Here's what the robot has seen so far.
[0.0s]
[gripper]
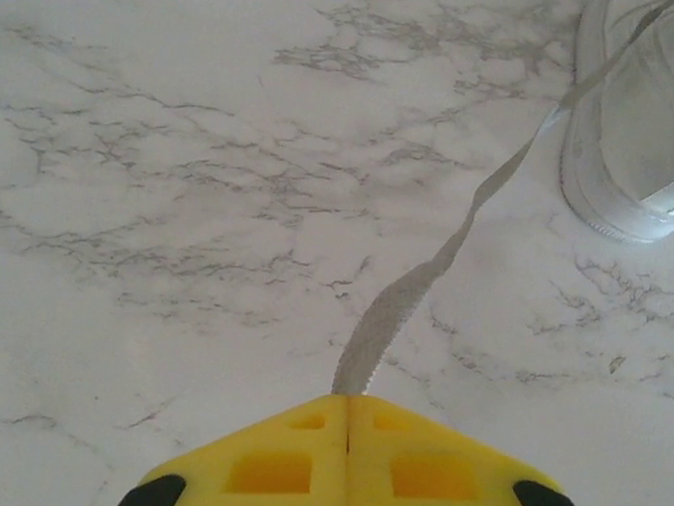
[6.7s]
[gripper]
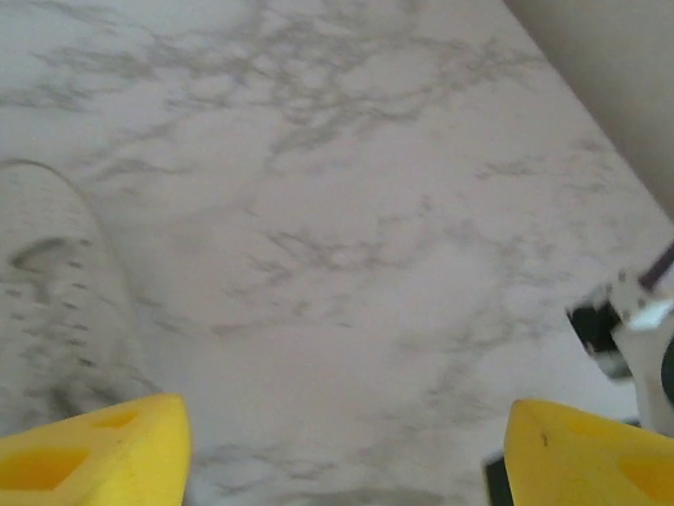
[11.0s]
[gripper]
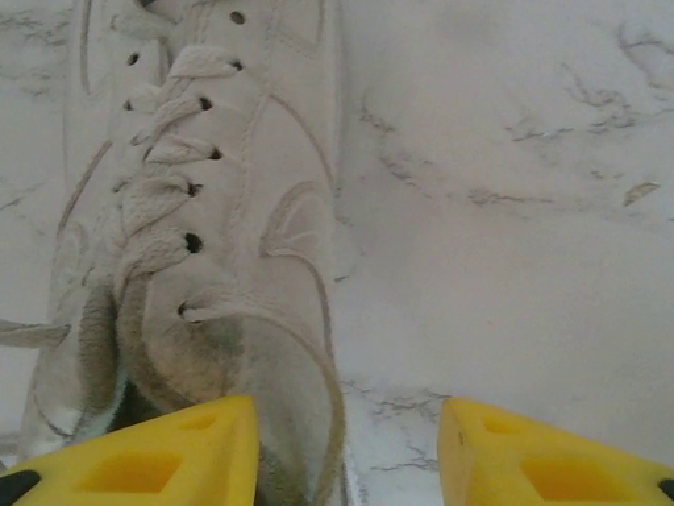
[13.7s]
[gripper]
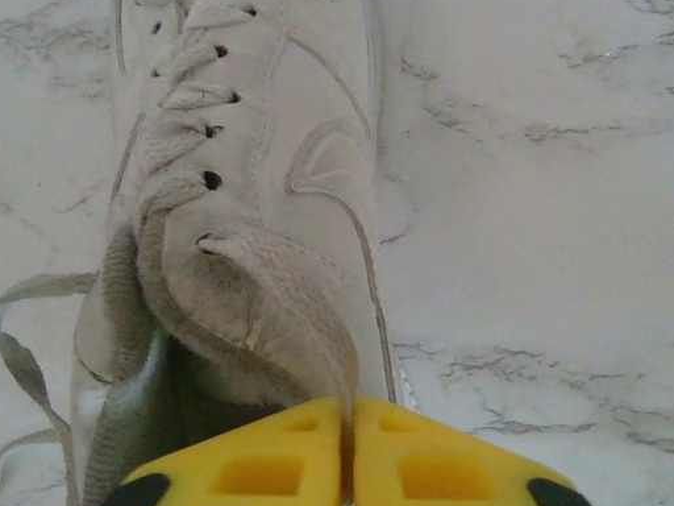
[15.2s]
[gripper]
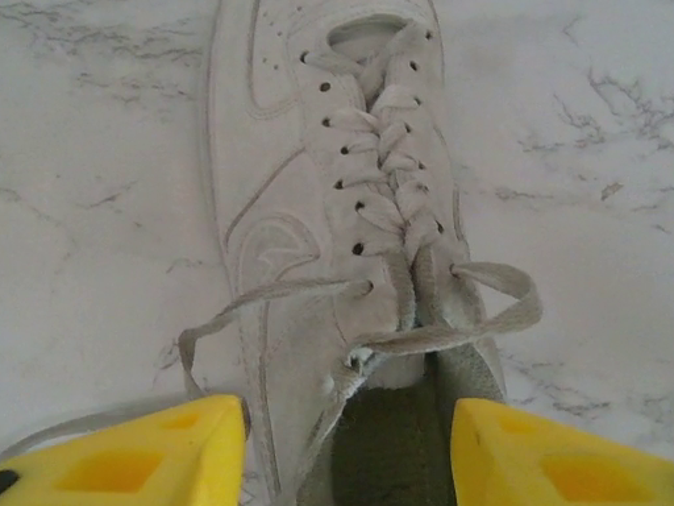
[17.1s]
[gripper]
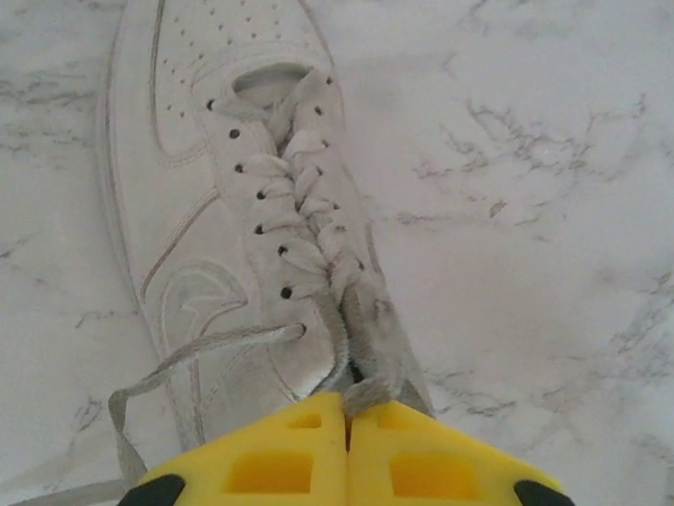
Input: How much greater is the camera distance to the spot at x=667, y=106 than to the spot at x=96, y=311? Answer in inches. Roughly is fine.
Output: Approx. 6 inches.
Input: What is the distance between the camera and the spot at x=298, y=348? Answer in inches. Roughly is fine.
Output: Approx. 5 inches.
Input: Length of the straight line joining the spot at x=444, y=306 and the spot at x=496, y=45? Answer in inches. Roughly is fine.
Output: Approx. 7 inches.
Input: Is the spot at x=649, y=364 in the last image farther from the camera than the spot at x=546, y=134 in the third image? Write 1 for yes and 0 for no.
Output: 1
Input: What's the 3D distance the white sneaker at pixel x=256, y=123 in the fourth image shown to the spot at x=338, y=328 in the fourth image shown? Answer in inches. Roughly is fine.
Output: Approx. 2 inches.
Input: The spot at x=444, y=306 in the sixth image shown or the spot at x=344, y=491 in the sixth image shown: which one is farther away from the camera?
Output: The spot at x=444, y=306 in the sixth image shown.
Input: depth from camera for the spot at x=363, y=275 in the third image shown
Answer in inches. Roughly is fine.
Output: Approx. 8 inches.
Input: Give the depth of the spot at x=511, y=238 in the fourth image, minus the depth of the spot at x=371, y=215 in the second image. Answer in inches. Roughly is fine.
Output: -10 inches.
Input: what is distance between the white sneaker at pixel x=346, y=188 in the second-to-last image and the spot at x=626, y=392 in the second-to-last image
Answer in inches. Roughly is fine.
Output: Approx. 7 inches.
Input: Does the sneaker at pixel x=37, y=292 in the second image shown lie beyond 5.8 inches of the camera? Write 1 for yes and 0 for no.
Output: 1
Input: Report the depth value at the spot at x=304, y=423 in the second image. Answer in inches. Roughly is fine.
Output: Approx. 13 inches.
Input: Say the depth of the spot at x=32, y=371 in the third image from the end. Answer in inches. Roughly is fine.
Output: Approx. 8 inches.
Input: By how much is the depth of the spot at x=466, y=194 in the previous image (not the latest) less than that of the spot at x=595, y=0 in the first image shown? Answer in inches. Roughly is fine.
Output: 6 inches.
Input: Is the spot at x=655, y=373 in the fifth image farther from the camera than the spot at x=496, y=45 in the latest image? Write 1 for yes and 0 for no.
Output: 0
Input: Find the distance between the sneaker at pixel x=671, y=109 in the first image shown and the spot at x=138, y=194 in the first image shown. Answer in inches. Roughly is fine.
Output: Approx. 11 inches.
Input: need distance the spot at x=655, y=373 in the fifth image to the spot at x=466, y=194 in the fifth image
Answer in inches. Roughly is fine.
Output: Approx. 5 inches.
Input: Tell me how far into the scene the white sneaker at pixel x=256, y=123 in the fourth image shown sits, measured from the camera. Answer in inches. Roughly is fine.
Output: Approx. 4 inches.
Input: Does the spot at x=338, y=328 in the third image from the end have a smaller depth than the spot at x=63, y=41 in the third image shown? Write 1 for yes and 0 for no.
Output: 1
